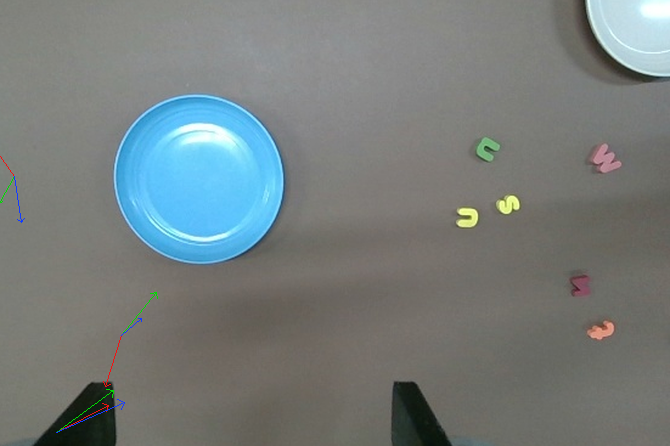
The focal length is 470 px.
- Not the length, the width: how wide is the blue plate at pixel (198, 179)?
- ~200 mm
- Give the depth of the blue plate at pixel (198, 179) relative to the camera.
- ~566 mm
